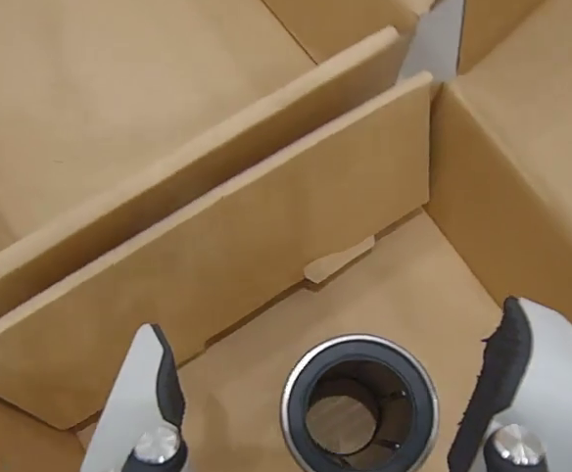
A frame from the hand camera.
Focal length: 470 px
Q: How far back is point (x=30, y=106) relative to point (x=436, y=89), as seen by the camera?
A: 0.084 m
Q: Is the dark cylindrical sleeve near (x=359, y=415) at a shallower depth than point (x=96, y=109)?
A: Yes
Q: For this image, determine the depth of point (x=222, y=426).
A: 0.204 m
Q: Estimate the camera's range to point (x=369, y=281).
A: 0.225 m
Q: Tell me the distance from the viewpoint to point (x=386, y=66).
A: 0.199 m
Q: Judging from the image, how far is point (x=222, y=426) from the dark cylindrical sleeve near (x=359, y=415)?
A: 0.063 m
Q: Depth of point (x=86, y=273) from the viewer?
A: 0.164 m
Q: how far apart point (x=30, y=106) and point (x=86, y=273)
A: 0.152 m
